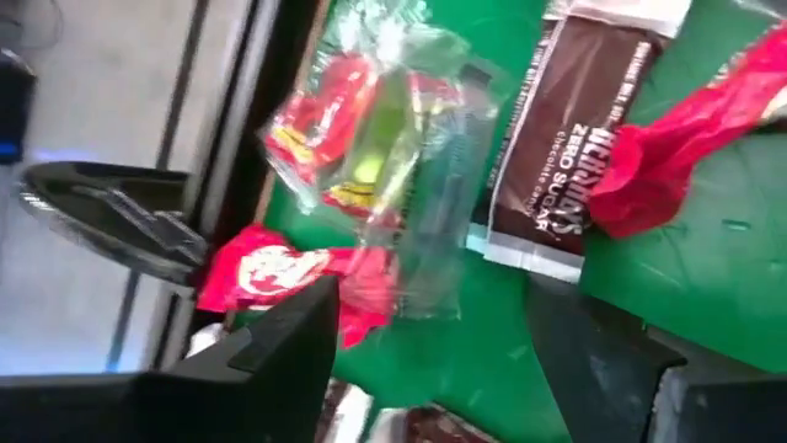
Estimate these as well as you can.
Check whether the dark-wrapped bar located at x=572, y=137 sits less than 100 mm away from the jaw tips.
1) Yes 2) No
1)
